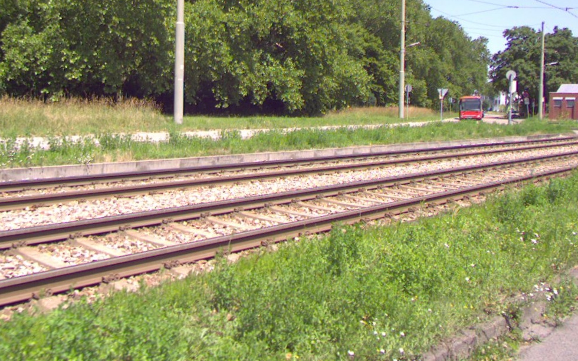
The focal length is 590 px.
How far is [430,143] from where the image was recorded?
71.4 ft

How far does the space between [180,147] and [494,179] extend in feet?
21.9

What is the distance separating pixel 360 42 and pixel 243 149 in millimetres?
66763

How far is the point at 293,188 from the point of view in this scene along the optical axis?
9.98 meters

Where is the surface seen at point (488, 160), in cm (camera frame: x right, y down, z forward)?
(528, -59, 1715)

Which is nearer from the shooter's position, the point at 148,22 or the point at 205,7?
the point at 148,22

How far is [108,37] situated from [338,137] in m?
25.3

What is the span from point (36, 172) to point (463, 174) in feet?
29.8

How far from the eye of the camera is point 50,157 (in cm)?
1028

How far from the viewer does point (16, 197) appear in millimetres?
7812

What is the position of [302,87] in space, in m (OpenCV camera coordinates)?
(1.07, -7.52, 49.75)

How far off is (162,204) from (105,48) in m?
30.9

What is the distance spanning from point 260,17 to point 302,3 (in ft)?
33.6

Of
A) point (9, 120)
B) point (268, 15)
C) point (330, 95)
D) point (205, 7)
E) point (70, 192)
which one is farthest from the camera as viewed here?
point (330, 95)

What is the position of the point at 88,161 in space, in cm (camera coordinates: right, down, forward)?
(-377, -32, 1070)

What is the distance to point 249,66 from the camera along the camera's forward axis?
4176 cm

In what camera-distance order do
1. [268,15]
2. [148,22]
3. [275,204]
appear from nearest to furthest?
[275,204] → [148,22] → [268,15]

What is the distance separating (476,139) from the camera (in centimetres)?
2516

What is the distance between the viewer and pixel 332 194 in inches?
387

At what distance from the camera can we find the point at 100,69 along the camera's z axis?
126 ft

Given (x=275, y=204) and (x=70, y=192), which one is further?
(x=275, y=204)

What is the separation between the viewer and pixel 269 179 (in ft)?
35.3

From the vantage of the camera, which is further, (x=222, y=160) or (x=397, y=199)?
(x=222, y=160)
